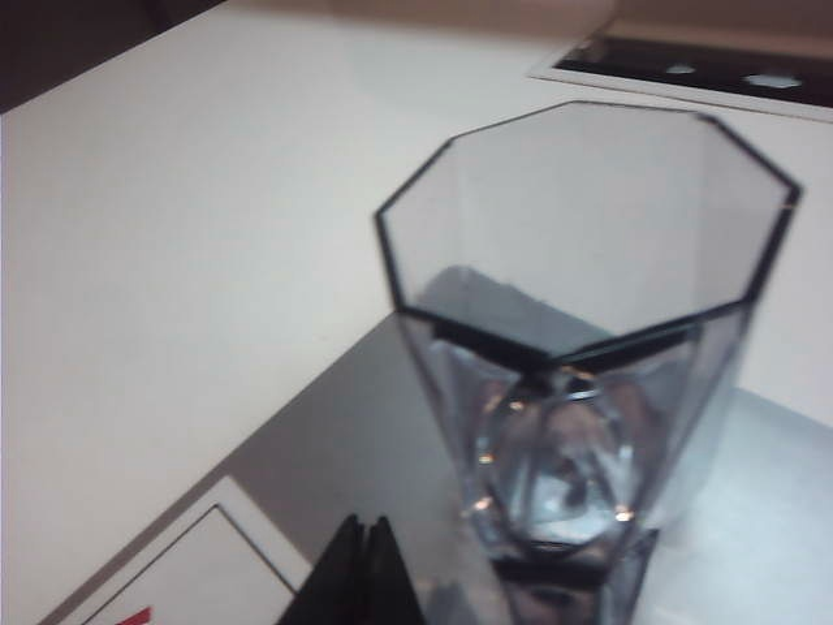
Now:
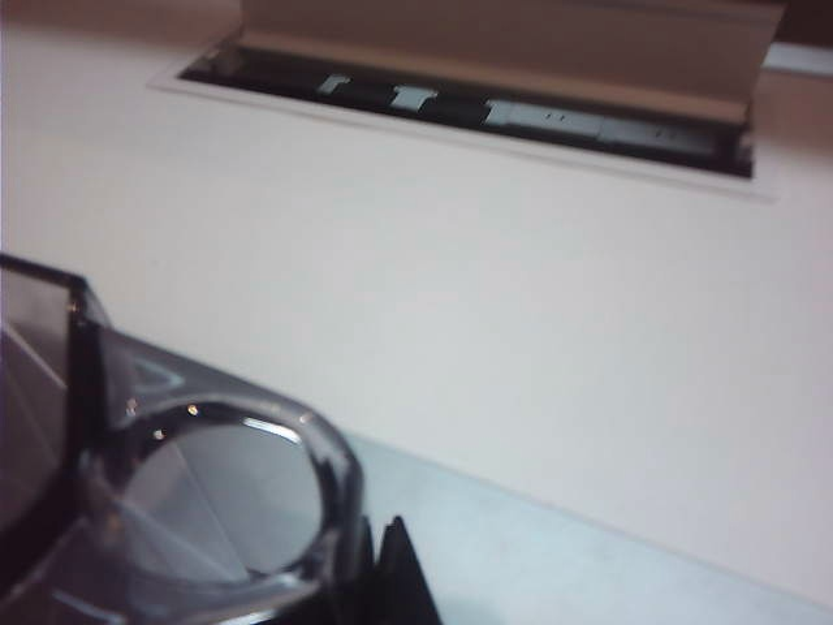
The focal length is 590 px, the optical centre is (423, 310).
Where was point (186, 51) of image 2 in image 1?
[559, 43]
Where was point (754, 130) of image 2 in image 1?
out of view
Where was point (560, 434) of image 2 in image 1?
out of view
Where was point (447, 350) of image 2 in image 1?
out of view
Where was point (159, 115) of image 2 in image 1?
[538, 101]
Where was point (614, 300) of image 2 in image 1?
out of view
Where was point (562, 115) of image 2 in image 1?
out of view
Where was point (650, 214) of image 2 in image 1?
out of view
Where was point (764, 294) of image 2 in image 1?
out of view
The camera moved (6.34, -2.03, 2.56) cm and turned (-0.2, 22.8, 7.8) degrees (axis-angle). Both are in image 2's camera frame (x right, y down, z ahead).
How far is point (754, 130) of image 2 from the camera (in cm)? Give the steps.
Match in image 1: out of view, so can't triangulate
Depth ≈ 35.8 cm
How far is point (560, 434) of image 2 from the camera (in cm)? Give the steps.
Match in image 1: out of view, so can't triangulate
Depth ≈ 22.0 cm
